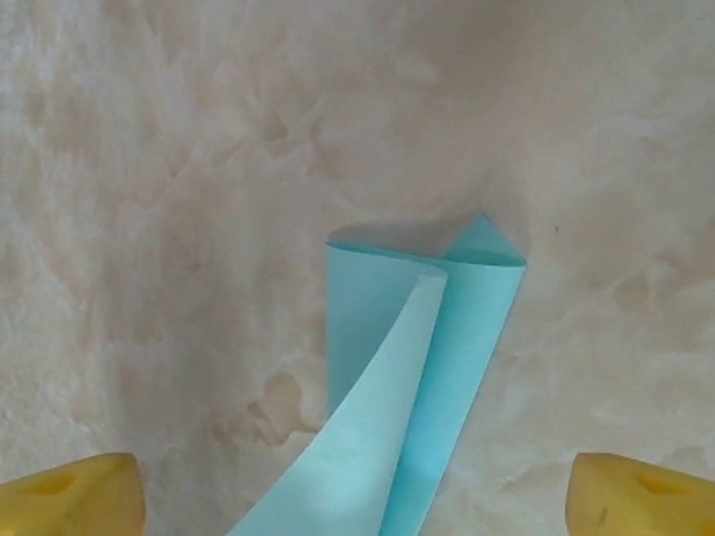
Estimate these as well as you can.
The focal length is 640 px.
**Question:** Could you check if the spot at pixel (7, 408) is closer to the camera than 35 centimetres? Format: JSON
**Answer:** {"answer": false}

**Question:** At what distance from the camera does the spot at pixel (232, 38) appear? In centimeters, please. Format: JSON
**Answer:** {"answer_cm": 24.5}

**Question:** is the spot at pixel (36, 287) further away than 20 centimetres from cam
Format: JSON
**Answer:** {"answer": true}

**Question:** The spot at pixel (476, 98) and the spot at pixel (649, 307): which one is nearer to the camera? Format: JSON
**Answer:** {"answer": "spot at pixel (649, 307)"}

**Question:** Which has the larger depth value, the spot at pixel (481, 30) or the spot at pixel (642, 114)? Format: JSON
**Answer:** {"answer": "spot at pixel (481, 30)"}

